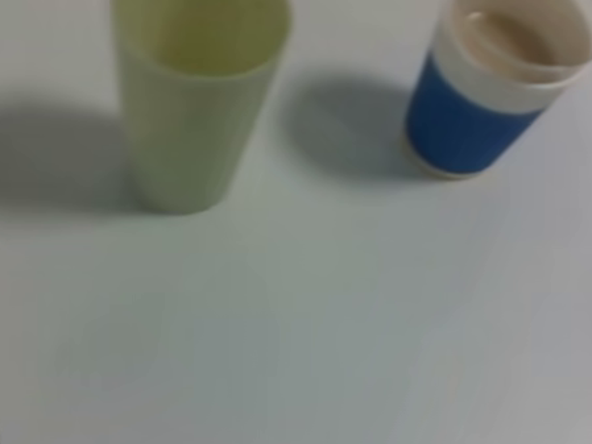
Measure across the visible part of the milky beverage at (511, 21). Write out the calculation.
Physical size ≈ 6.2 cm
Endpoints: (454, 3), (591, 48)
Size in the image = sqrt((591 - 454)^2 + (48 - 3)^2) = 144 px
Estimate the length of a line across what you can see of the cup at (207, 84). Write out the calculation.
Physical size ≈ 5.9 cm
Endpoints: (120, 84), (269, 84)
Size in the image = 269 - 120 = 149 px
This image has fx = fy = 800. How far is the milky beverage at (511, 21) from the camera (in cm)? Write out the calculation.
Distance from the camera = focal length * physical size / size in the image = 800 * 6.2 / 144 = 34.4 cm
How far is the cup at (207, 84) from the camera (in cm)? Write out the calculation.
Distance from the camera = focal length * physical size / size in the image = 800 * 5.9 / 149 = 31.7 cm
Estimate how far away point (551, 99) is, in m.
0.359
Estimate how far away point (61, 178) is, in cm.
37.5
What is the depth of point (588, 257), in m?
0.401
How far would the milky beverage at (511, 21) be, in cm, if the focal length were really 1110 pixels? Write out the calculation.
Distance from the camera = focal length * physical size / size in the image = 1110 * 6.2 / 144 = 47.8 cm
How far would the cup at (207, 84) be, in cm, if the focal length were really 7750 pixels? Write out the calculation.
Distance from the camera = focal length * physical size / size in the image = 7750 * 5.9 / 149 = 306.9 cm
